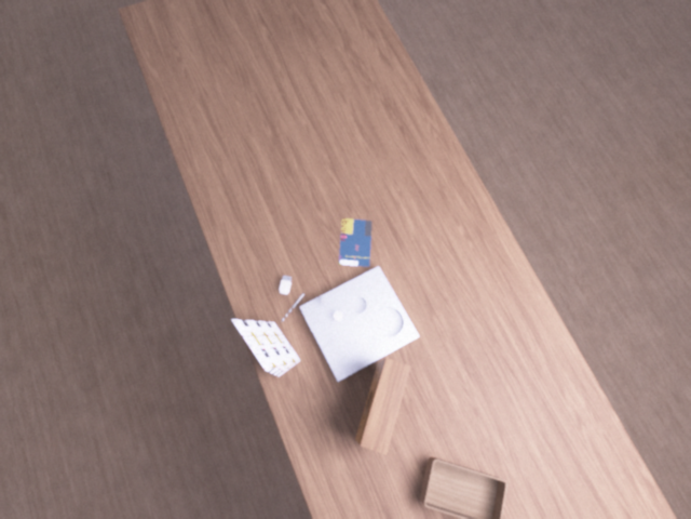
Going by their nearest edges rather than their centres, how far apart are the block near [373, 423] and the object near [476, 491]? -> 7.9 centimeters
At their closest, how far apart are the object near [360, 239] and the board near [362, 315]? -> 1.0 centimeters
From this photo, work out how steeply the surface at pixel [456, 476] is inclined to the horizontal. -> 0 degrees
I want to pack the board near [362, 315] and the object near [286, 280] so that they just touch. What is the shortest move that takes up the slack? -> 3.2 centimeters
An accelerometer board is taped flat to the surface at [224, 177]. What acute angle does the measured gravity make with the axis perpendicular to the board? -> 0 degrees
